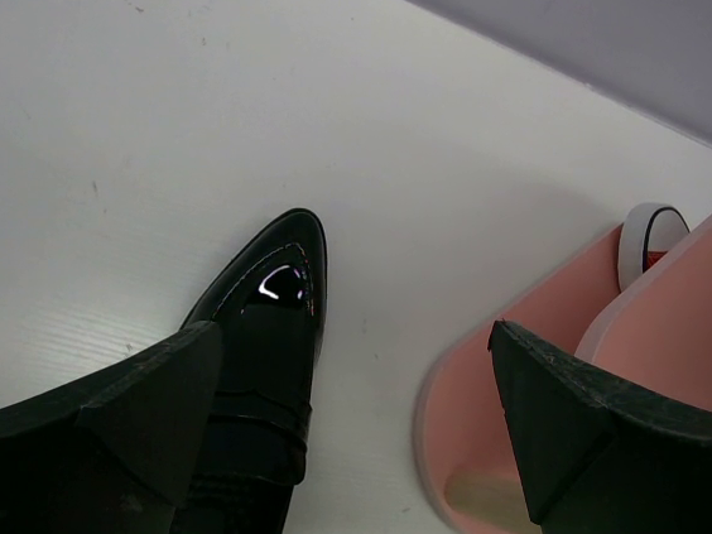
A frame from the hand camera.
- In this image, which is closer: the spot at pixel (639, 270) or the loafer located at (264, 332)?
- It looks like the loafer located at (264, 332) is nearer.
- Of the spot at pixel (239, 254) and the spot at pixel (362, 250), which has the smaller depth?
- Should be the spot at pixel (239, 254).
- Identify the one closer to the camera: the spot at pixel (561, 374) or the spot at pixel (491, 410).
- the spot at pixel (561, 374)
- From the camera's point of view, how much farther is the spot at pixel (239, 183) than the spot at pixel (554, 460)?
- Approximately 291mm.
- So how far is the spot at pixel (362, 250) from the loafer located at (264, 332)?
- Roughly 136mm in a straight line.
